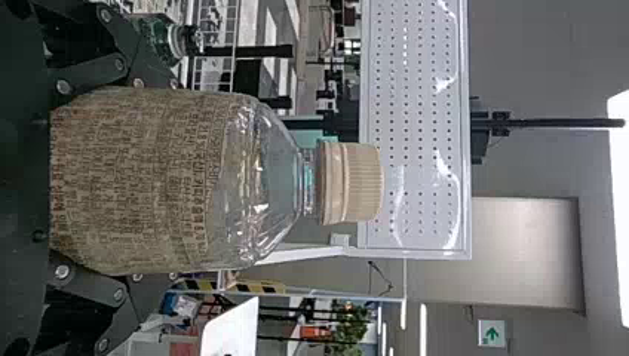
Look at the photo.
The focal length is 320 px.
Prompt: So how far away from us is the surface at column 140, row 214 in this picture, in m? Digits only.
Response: 0.092

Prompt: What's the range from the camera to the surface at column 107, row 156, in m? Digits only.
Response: 0.092

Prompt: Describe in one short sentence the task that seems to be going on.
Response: A robot gripper seems to be grasping or holding a bottle.

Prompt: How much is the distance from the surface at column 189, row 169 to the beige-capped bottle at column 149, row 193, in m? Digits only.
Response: 0.013

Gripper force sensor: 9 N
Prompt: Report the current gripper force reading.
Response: 9 N

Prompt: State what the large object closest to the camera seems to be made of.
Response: It seems to be made of clear plastic, with a printed wrap around it.

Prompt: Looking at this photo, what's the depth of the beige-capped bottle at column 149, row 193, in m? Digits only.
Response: 0.091

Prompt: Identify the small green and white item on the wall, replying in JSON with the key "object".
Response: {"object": "exit sign"}

